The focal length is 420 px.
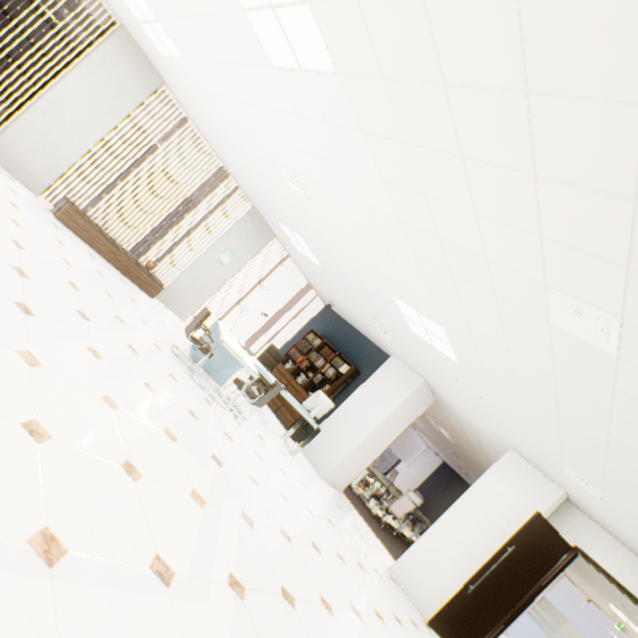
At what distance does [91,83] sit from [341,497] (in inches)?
360

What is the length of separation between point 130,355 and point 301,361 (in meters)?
6.50

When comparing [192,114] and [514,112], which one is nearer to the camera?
[514,112]

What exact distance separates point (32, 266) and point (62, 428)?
2.52 metres

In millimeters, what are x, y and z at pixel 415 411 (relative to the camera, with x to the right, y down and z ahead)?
(2094, 2050, 9693)

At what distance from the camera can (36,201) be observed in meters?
6.55

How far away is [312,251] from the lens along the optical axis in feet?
27.2

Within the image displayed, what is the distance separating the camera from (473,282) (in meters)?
4.00

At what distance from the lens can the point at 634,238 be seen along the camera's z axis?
7.46 ft

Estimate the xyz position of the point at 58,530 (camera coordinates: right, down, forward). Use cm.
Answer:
(-122, 99, 189)

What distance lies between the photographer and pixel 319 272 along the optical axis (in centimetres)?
939

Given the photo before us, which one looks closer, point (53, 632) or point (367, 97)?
point (53, 632)

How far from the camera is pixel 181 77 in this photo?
6.16 m

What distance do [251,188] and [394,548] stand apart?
842cm

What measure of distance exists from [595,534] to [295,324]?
798 cm

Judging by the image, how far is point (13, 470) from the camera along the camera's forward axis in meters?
1.91

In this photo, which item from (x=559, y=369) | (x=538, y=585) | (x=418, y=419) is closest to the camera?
(x=559, y=369)

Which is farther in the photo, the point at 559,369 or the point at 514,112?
the point at 559,369

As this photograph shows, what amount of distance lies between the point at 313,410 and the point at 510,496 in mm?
3582

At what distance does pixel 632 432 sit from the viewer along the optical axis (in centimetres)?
390

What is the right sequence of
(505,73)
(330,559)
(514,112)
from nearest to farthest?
1. (505,73)
2. (514,112)
3. (330,559)

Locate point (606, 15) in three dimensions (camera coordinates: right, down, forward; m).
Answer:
(1.01, -1.08, 1.60)

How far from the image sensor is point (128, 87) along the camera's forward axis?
6.88 metres
